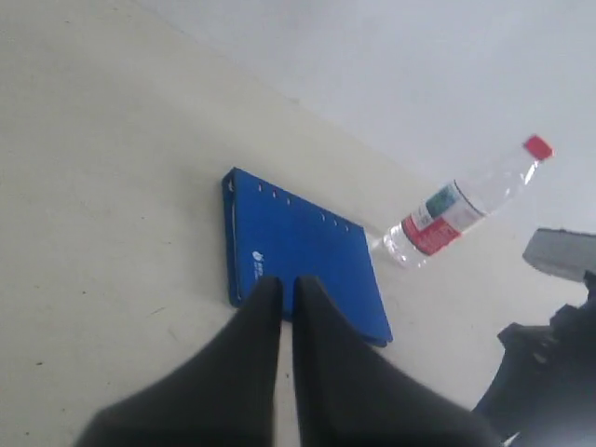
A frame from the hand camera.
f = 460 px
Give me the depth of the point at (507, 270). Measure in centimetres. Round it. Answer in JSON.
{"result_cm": 90}

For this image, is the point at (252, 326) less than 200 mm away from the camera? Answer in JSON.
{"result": true}

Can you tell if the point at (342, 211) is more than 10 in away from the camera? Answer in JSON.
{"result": true}

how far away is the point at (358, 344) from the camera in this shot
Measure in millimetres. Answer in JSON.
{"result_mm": 80}

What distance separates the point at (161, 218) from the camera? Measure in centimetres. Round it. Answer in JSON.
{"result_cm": 38}

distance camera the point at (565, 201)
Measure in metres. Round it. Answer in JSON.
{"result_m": 1.02}

